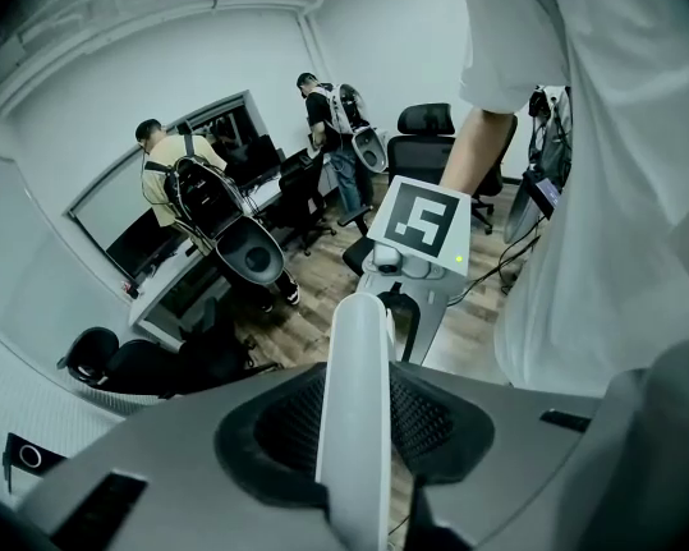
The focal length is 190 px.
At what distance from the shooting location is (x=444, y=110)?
2.409 ft

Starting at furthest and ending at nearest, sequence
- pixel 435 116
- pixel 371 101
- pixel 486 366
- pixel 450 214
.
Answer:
pixel 371 101, pixel 486 366, pixel 435 116, pixel 450 214

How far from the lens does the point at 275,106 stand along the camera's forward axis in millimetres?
1795

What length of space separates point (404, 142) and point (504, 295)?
1255 mm

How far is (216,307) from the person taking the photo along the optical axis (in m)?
0.977

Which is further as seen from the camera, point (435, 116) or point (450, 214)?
point (435, 116)

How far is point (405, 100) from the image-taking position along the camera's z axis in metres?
1.833

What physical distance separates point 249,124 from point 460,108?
2501mm

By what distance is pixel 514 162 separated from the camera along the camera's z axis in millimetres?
1702

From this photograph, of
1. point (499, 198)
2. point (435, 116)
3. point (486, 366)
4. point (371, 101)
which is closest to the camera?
point (435, 116)

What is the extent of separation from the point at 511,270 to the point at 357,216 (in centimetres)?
128.4

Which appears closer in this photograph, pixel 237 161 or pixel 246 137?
pixel 237 161

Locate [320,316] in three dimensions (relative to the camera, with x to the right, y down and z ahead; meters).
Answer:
(-0.196, 0.328, 1.532)

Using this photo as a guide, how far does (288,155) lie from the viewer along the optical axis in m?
2.150

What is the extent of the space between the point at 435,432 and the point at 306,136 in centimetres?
291.7

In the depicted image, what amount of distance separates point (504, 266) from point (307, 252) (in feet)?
6.275

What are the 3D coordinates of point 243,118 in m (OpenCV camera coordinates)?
(-1.240, -1.852, 1.769)

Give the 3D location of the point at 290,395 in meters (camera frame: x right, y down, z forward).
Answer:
(-0.023, 0.051, 0.074)

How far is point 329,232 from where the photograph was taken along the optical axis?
230.6 centimetres

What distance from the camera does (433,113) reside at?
0.789 metres

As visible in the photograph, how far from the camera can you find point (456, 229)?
0.454ft

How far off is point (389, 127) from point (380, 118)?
0.615 ft

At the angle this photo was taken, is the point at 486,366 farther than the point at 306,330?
No
